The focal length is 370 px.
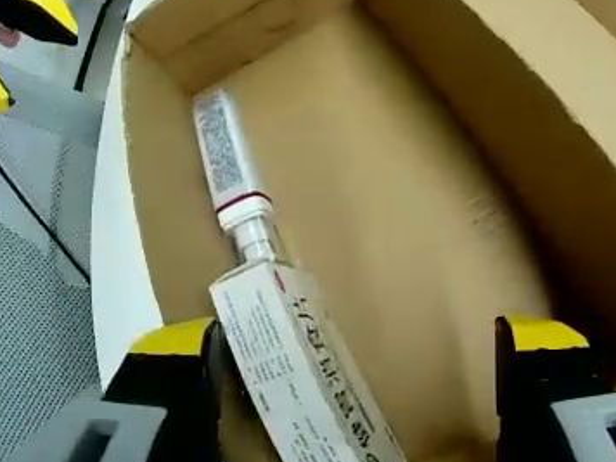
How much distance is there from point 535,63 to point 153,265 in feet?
0.508

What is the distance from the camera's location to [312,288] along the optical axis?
0.591 feet

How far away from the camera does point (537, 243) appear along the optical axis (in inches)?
6.22

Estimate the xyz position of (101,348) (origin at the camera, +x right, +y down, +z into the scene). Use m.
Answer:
(-0.157, 0.095, 0.235)

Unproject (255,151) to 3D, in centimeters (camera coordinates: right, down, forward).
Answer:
(-3.4, -4.9, 22.5)

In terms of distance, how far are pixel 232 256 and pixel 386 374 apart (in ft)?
0.324

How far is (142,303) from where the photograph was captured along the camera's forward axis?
0.231 metres

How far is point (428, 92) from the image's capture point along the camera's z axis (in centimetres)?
19.6

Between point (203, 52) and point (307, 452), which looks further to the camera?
point (203, 52)

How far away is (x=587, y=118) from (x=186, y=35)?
0.734 feet

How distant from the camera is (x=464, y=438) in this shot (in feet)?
0.489

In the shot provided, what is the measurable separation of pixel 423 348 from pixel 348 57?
0.184 m

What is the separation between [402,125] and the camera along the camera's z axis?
0.197 meters

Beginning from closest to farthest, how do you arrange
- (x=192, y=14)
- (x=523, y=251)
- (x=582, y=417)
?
1. (x=582, y=417)
2. (x=523, y=251)
3. (x=192, y=14)

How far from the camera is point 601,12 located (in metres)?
0.149

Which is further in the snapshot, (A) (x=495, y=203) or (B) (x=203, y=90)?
(B) (x=203, y=90)

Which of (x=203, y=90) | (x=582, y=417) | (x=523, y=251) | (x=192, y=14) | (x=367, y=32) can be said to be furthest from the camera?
(x=203, y=90)

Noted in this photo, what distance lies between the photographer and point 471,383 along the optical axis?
15.6 centimetres

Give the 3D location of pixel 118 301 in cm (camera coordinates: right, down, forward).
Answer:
(-13.8, 5.7, 23.8)

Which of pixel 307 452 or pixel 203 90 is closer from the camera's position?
pixel 307 452

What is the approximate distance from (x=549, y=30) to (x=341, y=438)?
0.187 metres

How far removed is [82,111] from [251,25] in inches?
7.77

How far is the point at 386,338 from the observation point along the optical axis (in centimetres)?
17.5
